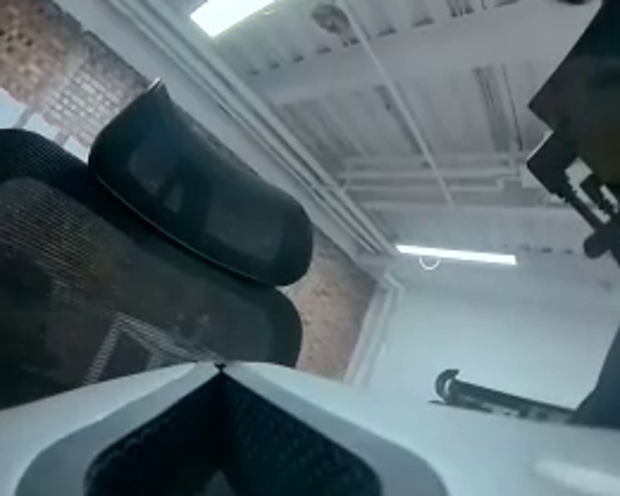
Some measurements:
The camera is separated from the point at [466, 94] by 2.32 m.
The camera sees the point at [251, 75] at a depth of 2.77 m.
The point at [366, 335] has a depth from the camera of 4.64 m.
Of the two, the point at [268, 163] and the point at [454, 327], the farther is the point at [454, 327].
